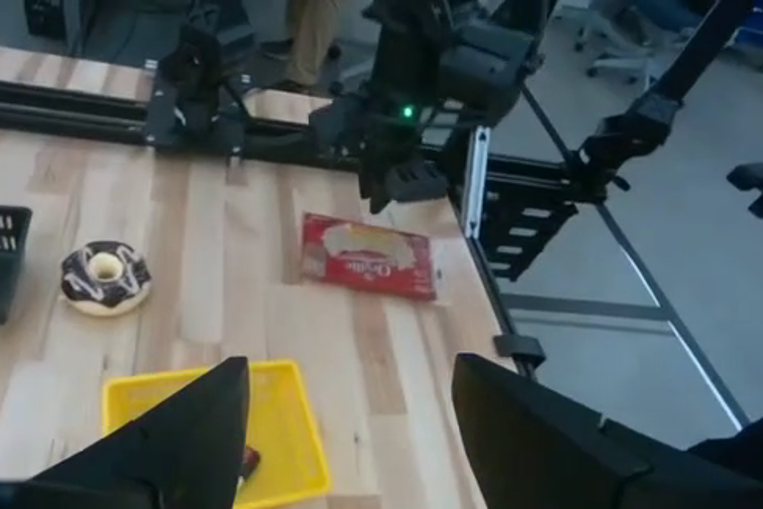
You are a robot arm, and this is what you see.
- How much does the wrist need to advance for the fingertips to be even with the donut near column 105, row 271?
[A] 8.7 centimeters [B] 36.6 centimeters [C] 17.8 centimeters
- B
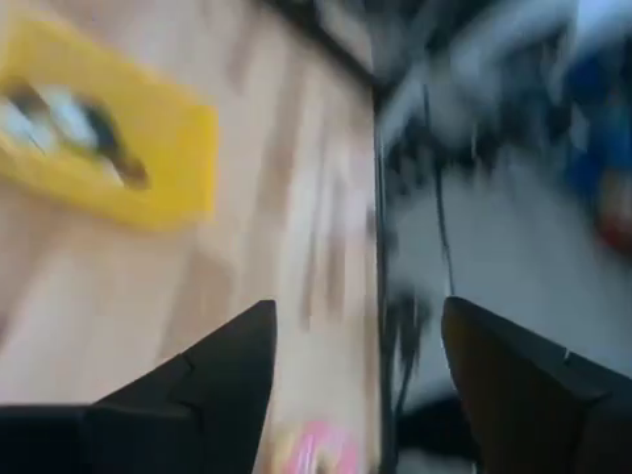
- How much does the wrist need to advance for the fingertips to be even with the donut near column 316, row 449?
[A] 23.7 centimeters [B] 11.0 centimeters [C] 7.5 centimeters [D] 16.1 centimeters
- D
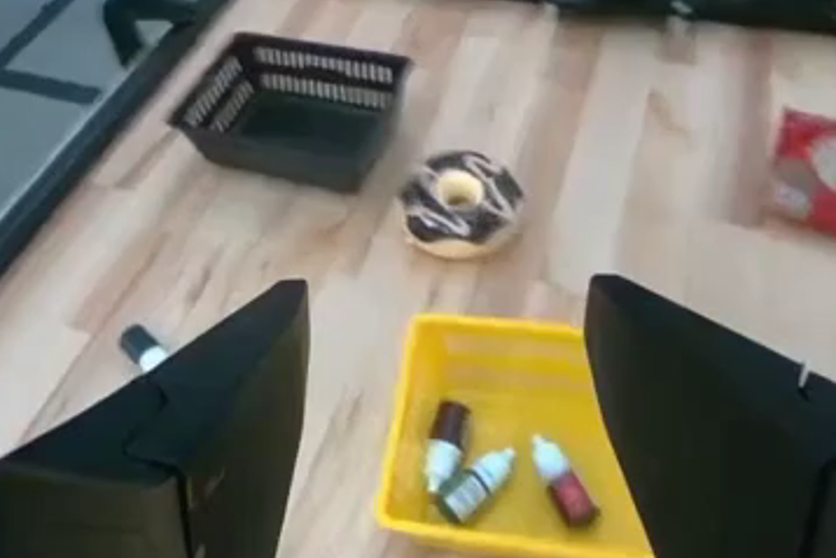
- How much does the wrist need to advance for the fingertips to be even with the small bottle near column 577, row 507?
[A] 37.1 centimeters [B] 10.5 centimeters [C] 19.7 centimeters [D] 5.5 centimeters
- C
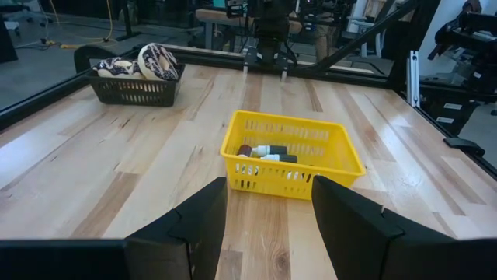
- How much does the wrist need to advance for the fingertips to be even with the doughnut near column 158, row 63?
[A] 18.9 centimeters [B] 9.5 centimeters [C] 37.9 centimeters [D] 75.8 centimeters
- C
